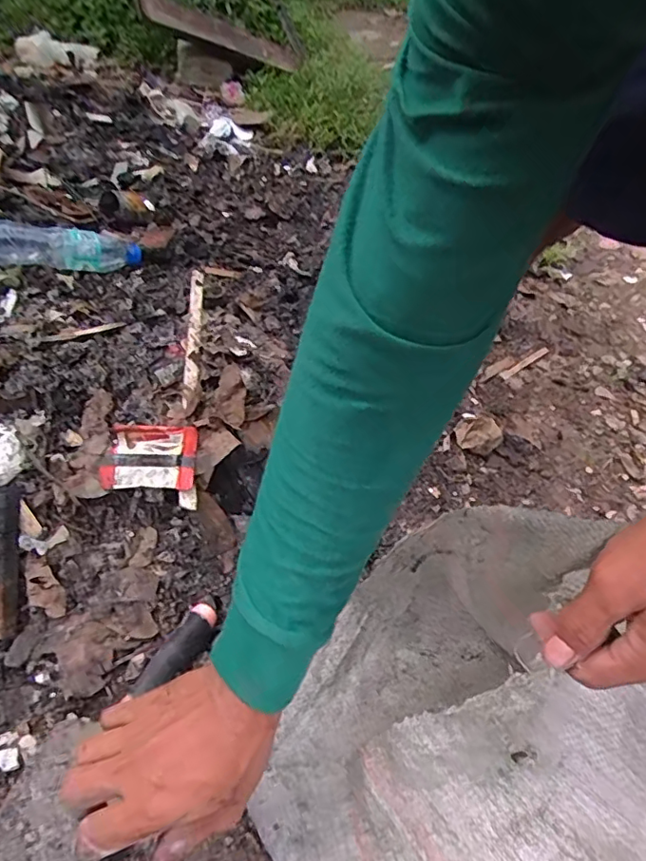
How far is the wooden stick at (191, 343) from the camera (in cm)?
74.3
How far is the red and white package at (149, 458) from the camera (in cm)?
59.4
